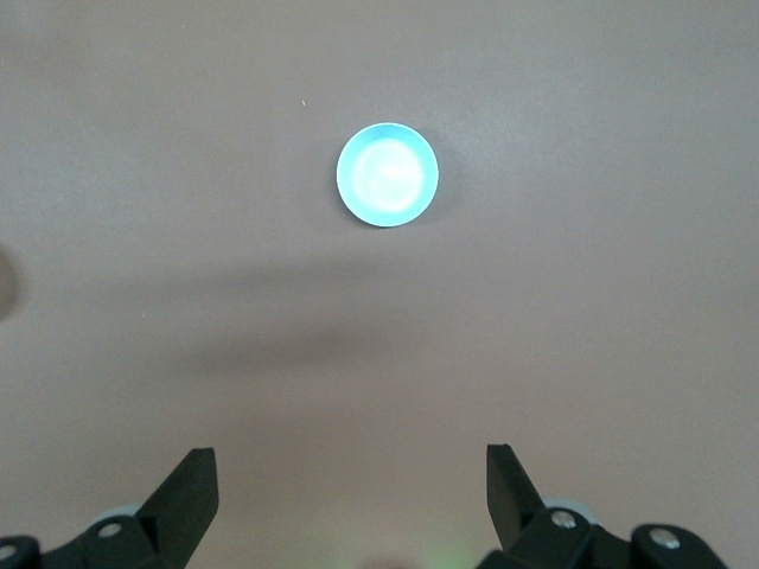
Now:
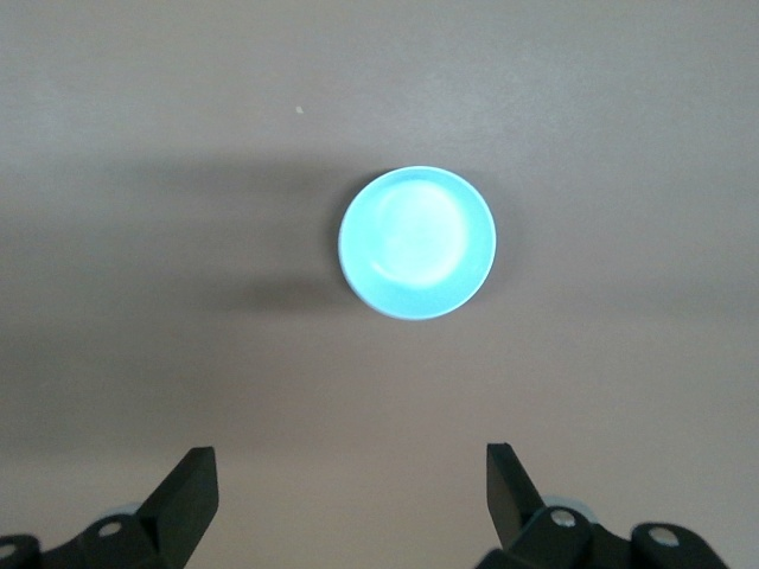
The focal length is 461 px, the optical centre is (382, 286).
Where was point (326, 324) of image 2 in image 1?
[334, 247]
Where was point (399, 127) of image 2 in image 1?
[369, 106]
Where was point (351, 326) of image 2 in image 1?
[352, 247]
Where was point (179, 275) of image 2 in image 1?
[232, 222]
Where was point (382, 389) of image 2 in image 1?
[378, 293]
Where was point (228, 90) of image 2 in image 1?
[258, 94]
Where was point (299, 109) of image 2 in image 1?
[304, 101]
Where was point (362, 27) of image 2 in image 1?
[339, 46]
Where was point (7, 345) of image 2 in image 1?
[115, 287]
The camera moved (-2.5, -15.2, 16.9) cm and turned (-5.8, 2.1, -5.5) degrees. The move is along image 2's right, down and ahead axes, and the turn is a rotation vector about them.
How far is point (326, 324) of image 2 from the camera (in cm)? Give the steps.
In image 1: (334, 247)
Lens distortion: small
Without the rotation = (334, 247) rotated by (5.8, -2.1, 5.5) degrees = (322, 194)
Parallax in y = 194 - 324 = -130 px
Pixels from centre = 194 - 286 = -92 px
Depth = (focal length · move down - pixels from centre · move ahead) / parallax = (461 · (-15.2) - (-92) · 16.9) / (-130) = (-7007.2 - (-1554.8)) / (-130) = -5452.4 / (-130) = 41.9 cm
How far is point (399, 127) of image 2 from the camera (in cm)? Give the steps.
In image 1: (369, 106)
Lens distortion: small
Without the rotation = (369, 106) rotated by (5.8, -2.1, 5.5) degrees = (372, 48)
Parallax in y = 48 - 127 = -79 px
Pixels from centre = 48 - 286 = -238 px
Depth = (focal length · move down - pixels from centre · move ahead) / parallax = (461 · (-15.2) - (-238) · 16.9) / (-79) = (-7007.2 - (-4022.2)) / (-79) = -2985 / (-79) = 37.8 cm
